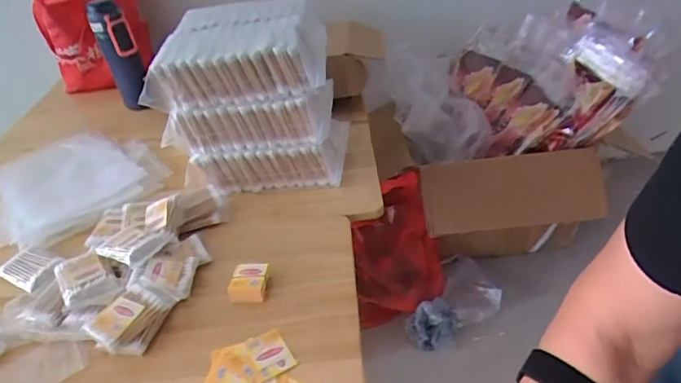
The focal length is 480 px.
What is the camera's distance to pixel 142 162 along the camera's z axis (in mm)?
871

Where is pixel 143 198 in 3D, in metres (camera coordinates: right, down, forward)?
(-0.300, 0.011, 0.739)

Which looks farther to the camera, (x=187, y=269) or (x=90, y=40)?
(x=90, y=40)

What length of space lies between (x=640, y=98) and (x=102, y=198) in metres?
1.052

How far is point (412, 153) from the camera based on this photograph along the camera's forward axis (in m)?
1.345

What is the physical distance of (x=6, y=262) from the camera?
65.5 centimetres

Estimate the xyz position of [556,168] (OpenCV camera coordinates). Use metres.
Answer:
(0.490, -0.053, 1.098)

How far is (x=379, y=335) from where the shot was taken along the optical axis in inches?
44.63

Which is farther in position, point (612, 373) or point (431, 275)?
point (431, 275)

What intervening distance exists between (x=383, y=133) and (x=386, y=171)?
13.3 cm

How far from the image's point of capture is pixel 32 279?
0.627 m

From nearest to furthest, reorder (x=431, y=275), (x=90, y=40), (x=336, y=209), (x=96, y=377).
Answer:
1. (x=96, y=377)
2. (x=336, y=209)
3. (x=90, y=40)
4. (x=431, y=275)

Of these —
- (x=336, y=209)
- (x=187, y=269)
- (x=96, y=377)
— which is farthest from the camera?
(x=336, y=209)

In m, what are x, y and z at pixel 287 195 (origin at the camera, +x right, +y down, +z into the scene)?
(-0.079, 0.006, 0.733)

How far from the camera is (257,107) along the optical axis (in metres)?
0.672

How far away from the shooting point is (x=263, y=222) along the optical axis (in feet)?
2.281

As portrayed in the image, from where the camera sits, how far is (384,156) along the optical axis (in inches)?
51.94

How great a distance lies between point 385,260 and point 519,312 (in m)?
0.324

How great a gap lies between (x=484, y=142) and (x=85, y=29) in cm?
91.8

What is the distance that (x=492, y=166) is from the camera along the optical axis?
108.2 cm

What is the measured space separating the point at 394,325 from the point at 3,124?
3.887 ft

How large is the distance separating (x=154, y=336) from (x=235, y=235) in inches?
6.91

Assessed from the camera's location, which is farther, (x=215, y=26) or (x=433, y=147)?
(x=433, y=147)
